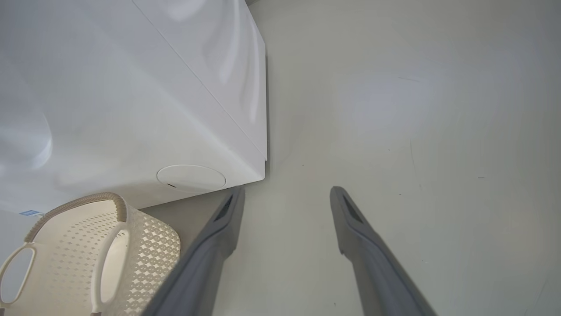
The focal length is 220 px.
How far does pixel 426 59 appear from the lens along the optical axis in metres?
0.375

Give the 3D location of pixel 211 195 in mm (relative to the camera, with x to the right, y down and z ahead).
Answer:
(-137, 77, 425)

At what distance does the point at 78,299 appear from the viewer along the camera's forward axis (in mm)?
413

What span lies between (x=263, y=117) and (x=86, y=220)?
403mm

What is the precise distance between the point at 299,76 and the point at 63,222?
1.873 feet

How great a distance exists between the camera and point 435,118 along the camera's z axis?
0.318 m

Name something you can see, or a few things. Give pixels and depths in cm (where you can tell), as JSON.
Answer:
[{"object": "round cap", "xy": [191, 178], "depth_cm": 35.3}, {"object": "small blue label", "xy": [30, 213]}]

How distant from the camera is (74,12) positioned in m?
0.136

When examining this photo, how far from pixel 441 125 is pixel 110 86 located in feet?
1.341

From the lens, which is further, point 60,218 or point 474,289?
point 60,218

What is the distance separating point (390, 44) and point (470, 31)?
133 millimetres

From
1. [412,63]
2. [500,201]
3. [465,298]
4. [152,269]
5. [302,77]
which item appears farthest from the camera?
[302,77]

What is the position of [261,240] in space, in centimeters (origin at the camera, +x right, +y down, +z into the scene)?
(-3.0, 13.2, 33.7)

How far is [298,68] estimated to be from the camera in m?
0.507

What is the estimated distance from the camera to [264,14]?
27.79 inches

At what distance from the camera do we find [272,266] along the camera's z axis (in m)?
0.311

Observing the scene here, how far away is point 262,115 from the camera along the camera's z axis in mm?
422

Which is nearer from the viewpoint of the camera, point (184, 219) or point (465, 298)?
point (465, 298)
